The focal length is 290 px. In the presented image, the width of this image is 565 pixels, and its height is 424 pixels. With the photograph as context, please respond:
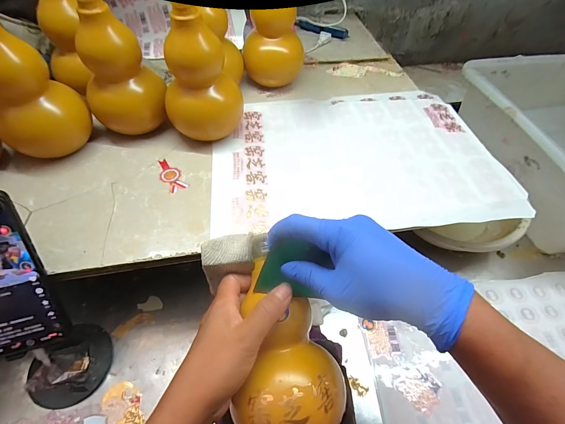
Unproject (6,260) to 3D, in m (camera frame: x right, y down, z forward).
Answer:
(-0.255, 0.044, 0.272)

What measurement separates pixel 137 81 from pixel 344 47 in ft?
1.31

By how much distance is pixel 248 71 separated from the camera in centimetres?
48.8

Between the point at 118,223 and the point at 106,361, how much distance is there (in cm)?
17.6

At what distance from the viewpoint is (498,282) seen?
0.44 meters

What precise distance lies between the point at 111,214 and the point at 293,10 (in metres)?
0.39

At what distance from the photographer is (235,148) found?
1.363 ft

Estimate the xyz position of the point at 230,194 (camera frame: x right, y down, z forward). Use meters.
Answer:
(-0.065, -0.022, 0.364)

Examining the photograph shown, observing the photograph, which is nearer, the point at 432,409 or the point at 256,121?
the point at 432,409

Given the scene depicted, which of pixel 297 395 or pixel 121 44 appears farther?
pixel 121 44

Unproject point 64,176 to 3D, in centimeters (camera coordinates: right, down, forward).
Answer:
(-27.9, -4.5, 37.8)

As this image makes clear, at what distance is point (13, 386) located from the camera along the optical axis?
1.119 ft

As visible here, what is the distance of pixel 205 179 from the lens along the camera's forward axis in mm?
380

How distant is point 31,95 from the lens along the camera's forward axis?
0.34m

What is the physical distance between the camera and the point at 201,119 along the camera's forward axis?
1.289 feet

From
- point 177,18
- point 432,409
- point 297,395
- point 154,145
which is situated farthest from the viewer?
point 154,145

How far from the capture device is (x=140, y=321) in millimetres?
397

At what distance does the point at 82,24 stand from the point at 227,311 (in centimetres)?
34.8

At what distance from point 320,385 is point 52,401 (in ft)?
1.04

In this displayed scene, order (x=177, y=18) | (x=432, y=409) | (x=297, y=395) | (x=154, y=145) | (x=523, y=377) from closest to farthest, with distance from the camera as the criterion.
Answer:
1. (x=523, y=377)
2. (x=297, y=395)
3. (x=177, y=18)
4. (x=432, y=409)
5. (x=154, y=145)

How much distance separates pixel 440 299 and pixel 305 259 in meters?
0.11

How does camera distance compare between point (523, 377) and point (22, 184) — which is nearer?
point (523, 377)

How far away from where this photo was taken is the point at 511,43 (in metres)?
0.80
